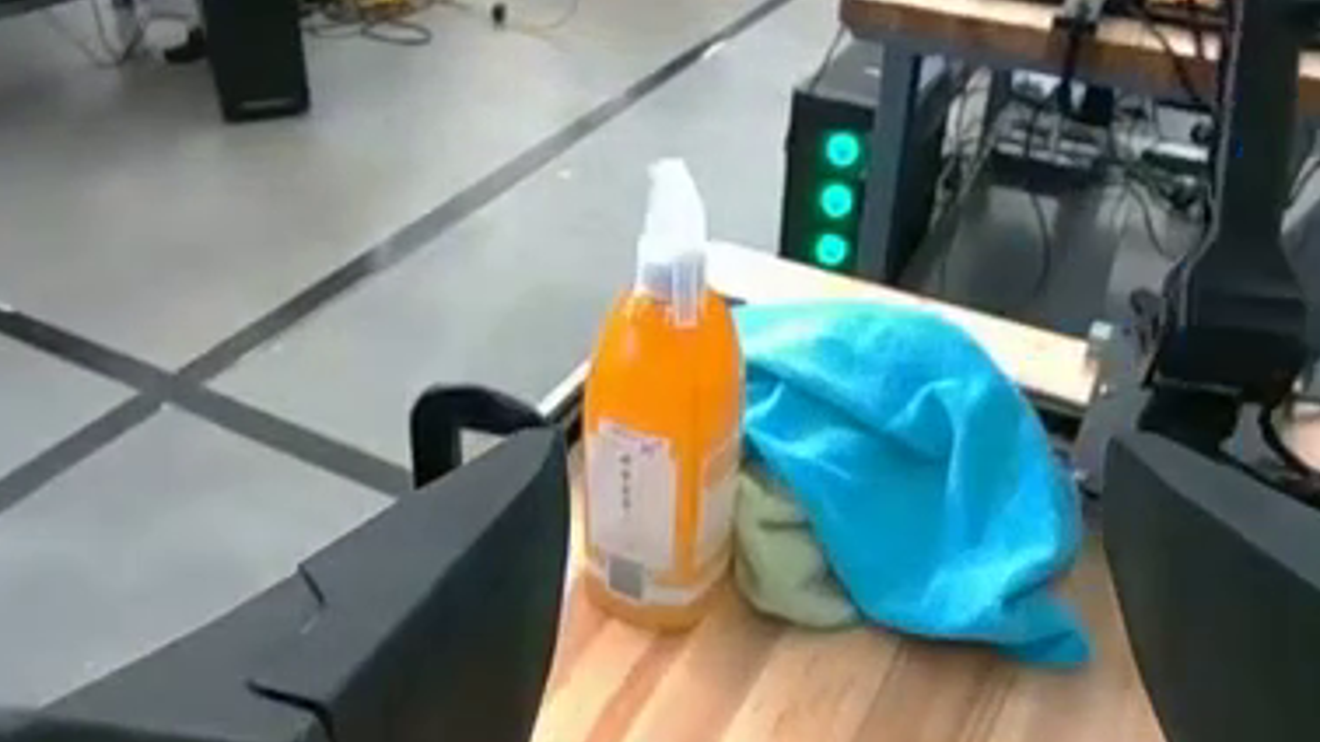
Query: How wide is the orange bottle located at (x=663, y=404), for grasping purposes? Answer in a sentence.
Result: It's about 0.076m across.
